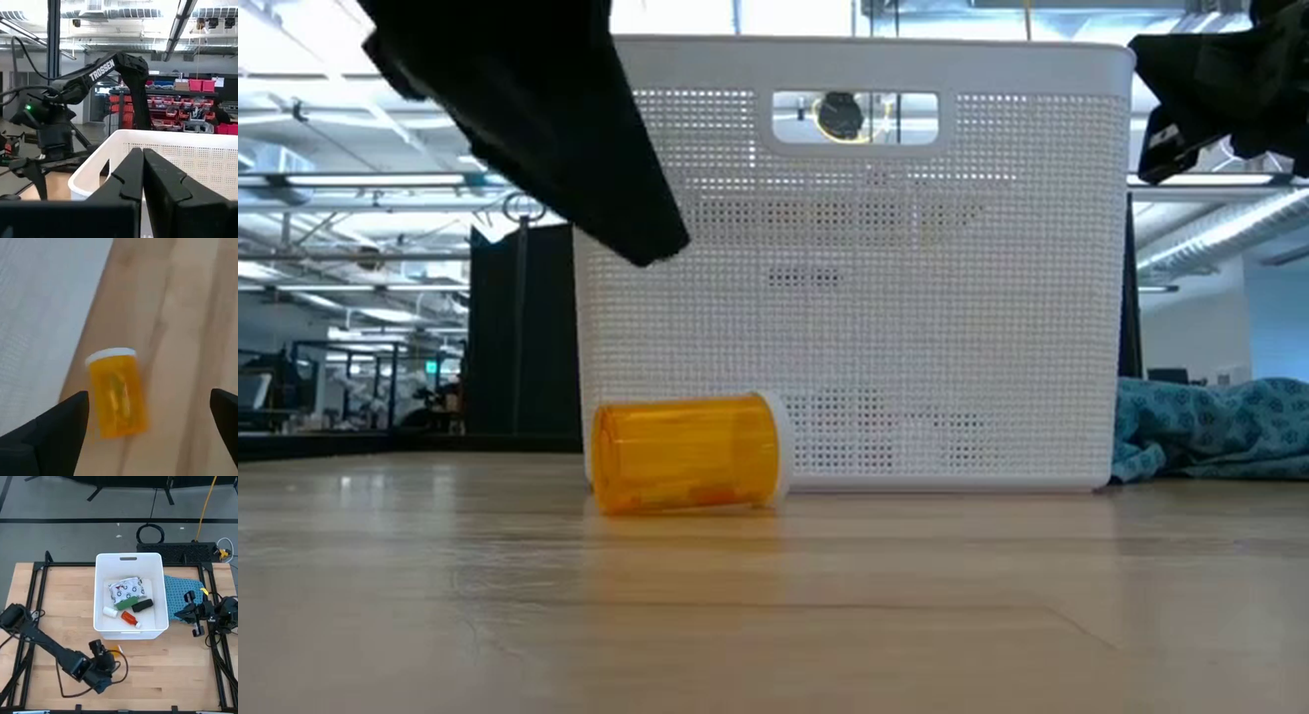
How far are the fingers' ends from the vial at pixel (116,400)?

6.0 cm

